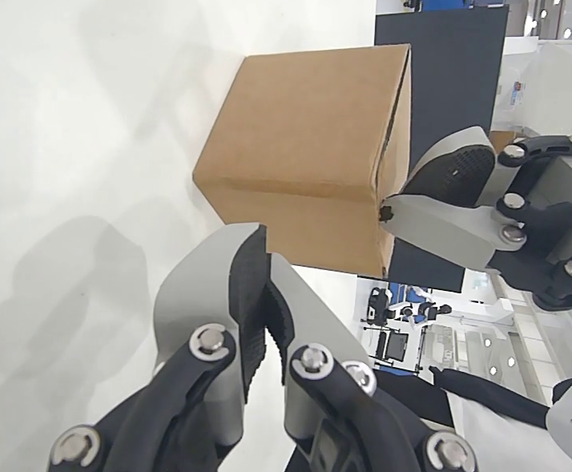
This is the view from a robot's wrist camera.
(1) From the camera, how far is the spot at pixel <274, 198>? [cm]
Solution: Approx. 16.6 centimeters.
(2) depth of the spot at pixel <464, 112>
[cm]
Solution: Approx. 101.2 centimeters.
(3) What's the camera's distance to the spot at pixel <224, 288>? [cm]
Solution: Approx. 9.5 centimeters.
(4) Seen from the camera, which is farther off, the spot at pixel <420, 431> or the spot at pixel <126, 240>?
Solution: The spot at pixel <126, 240>.
